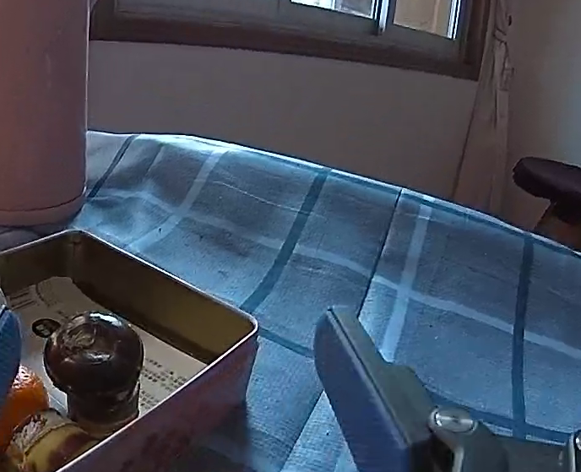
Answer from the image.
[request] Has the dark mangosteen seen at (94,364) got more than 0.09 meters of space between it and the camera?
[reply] Yep
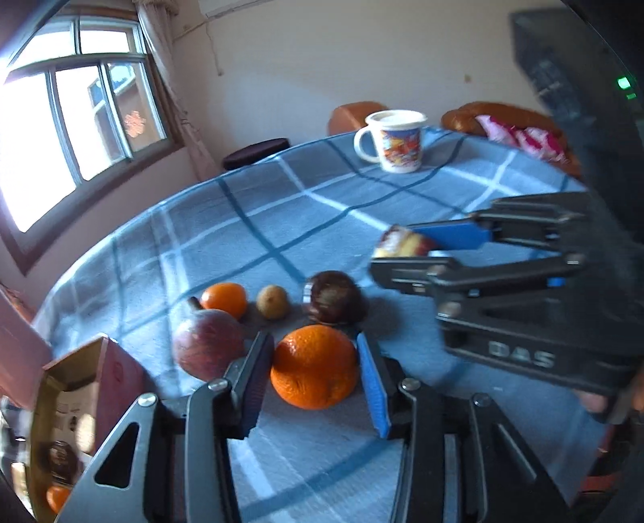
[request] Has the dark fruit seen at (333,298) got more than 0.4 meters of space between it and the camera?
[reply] Nope
